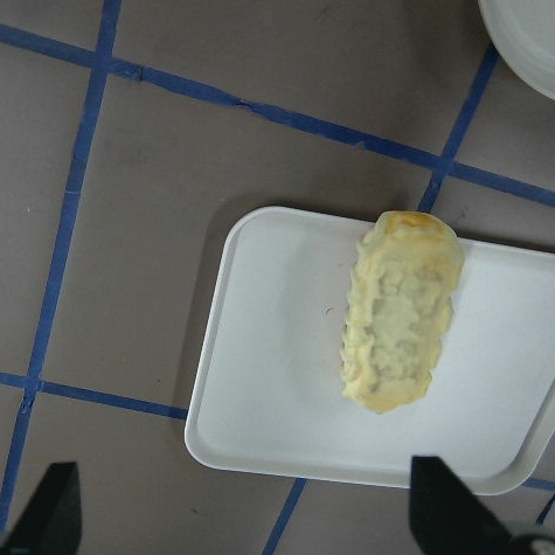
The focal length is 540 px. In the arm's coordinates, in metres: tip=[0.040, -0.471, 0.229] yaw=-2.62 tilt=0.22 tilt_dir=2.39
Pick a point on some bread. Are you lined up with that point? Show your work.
Bread: at (407, 269)
Spot straight below the gripper: (195, 252)
Offset right in the image: about 0.130 m
Offset up in the image: about -0.002 m
Image right, in the arm's axes = (cos(yaw), sin(yaw)) = (cos(-2.62), sin(-2.62)) = (-0.867, -0.498)
Image up, in the arm's axes = (-sin(yaw), cos(yaw)) = (0.498, -0.867)
Move = offset right * image right + offset up * image up = 0.130 * (-0.867, -0.498) + (-0.002) * (0.498, -0.867) = (-0.114, -0.063) m
Target = tip + move = (0.040, -0.471) + (-0.114, -0.063) = (-0.074, -0.534) m
Length of the move = sqrt((-0.114)^2 + (-0.063)^2) = 0.130 m
Lined up (within 0.02 m)? 0.130 >= 0.02, so no
